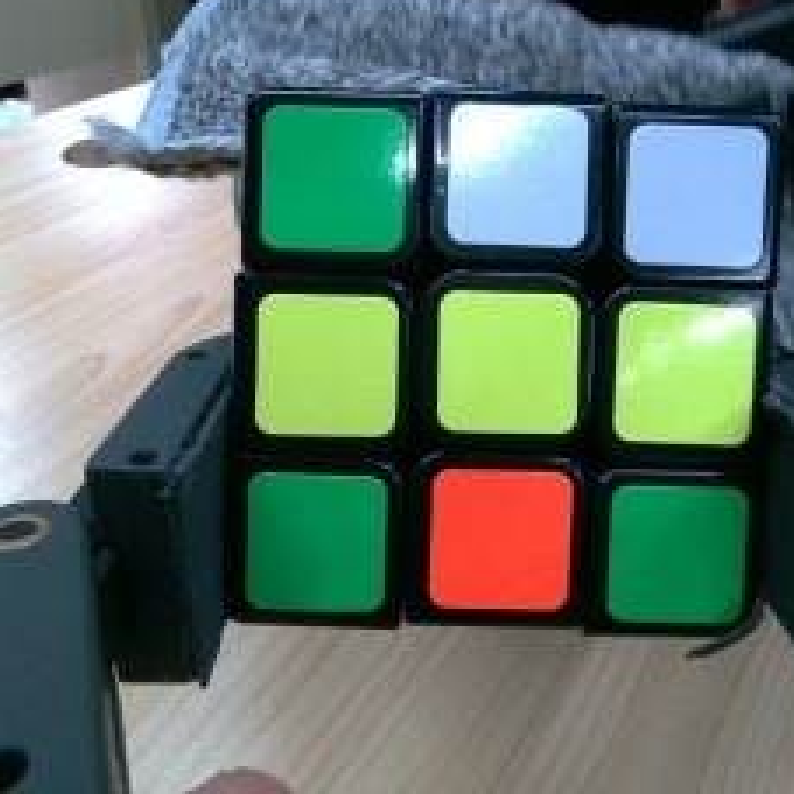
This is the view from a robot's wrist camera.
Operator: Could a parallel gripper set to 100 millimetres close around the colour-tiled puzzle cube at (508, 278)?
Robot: Yep.
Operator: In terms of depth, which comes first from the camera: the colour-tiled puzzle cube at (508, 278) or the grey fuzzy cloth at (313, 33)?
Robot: The colour-tiled puzzle cube.
